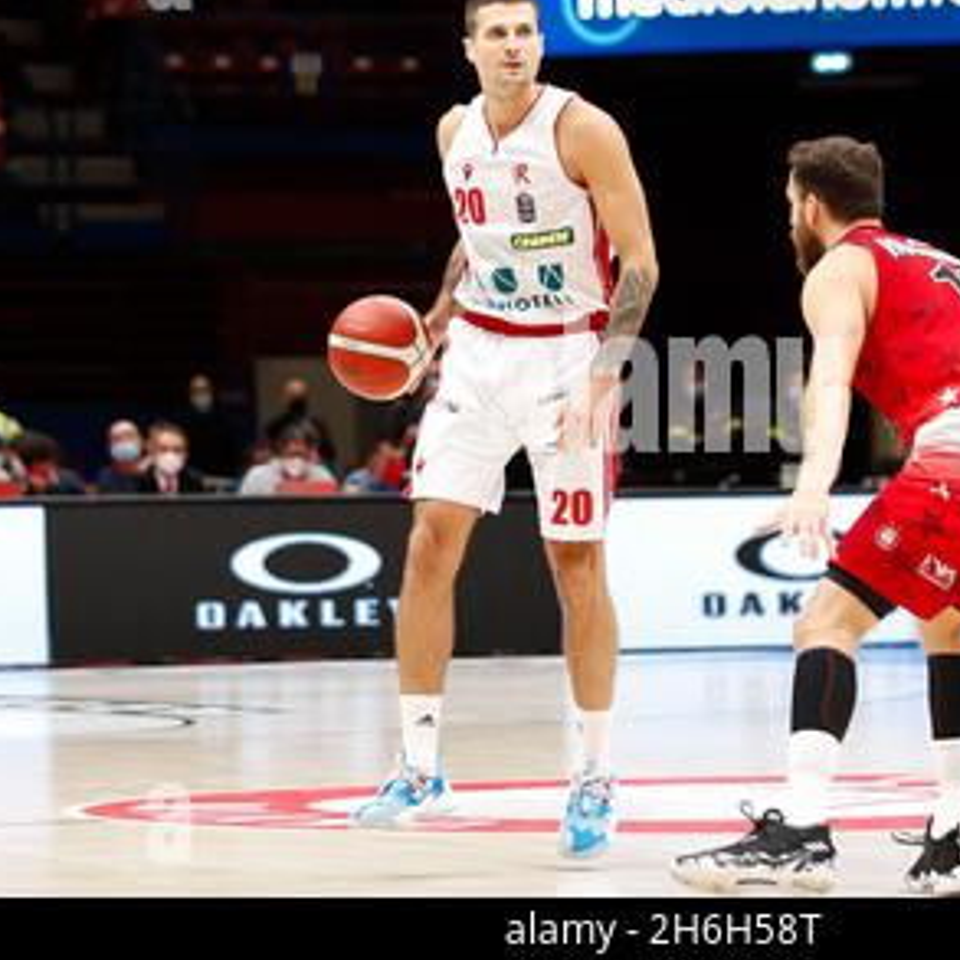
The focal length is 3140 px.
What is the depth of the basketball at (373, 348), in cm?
925.0
